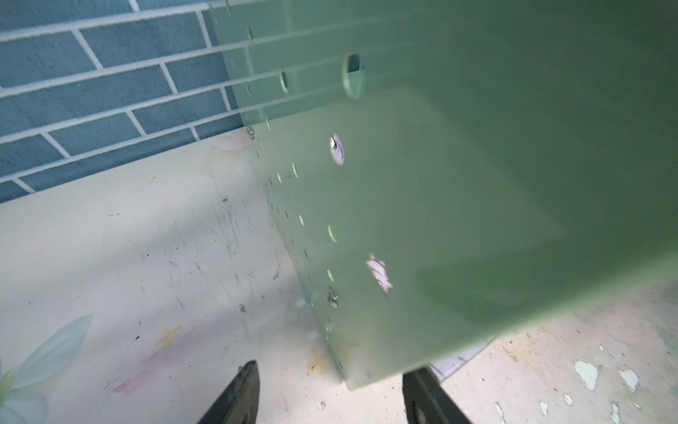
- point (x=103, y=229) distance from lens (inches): 11
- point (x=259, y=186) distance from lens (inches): 12
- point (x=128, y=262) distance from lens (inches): 10
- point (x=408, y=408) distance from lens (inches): 3
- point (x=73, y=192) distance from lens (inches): 12
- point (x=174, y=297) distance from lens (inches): 9
